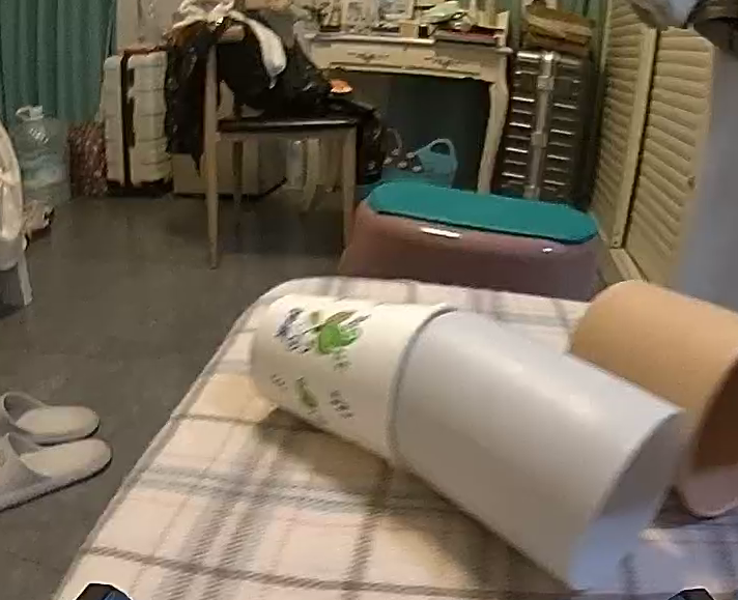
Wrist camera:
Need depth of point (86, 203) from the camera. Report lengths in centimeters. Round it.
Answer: 266 centimeters.
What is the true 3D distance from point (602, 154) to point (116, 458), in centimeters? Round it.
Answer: 202 centimeters.
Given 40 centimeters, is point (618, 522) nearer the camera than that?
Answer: Yes.
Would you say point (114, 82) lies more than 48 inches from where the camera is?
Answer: Yes.
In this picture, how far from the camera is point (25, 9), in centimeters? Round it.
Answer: 290 centimeters.
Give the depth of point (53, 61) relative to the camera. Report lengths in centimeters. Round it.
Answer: 299 centimeters.
